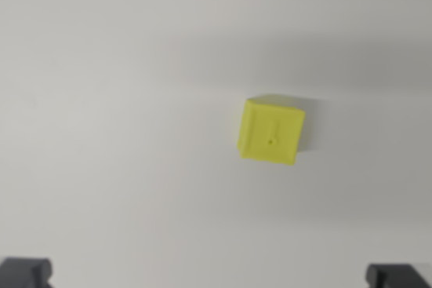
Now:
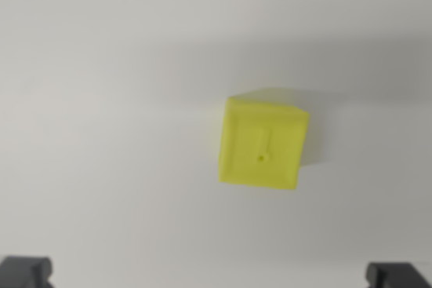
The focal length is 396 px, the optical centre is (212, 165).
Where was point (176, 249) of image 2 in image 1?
[203, 212]
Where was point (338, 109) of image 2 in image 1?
[326, 111]
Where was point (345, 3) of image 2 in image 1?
[332, 35]
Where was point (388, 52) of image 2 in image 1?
[362, 71]
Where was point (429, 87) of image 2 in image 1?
[391, 97]
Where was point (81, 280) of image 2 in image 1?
[129, 235]
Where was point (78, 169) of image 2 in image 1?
[133, 149]
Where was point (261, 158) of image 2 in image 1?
[270, 141]
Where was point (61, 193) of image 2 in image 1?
[119, 167]
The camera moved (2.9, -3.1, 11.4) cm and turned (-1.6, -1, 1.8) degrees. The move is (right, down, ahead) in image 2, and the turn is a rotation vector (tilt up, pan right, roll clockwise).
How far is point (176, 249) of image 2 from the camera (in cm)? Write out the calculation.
In image 1: (203, 212)
Lens distortion: small
With the camera's turn undone = (203, 212) rotated by (1.6, 1, -1.8) degrees = (211, 201)
Shift in y = 201 − 249 = -48 px
Pixels from centre = 201 − 165 = 36 px
Depth = (focal length × move down − pixels from centre × move ahead) / shift = (396 × (-3.1) − 36 × 11.4) / (-48) = (-1227.6 − 410.4) / (-48) = -1638 / (-48) = 34.1 cm
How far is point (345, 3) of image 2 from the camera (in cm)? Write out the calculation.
In image 1: (332, 35)
Lens distortion: small
With the camera's turn undone = (332, 35) rotated by (1.6, 1, -1.8) degrees = (336, 18)
Shift in y = 18 − 3 = 15 px
Pixels from centre = 18 − 165 = -147 px
Depth = (focal length × move down − pixels from centre × move ahead) / shift = (396 × (-3.1) − (-147) × 11.4) / 15 = (-1227.6 − (-1675.8)) / 15 = 448.2 / 15 = 29.9 cm
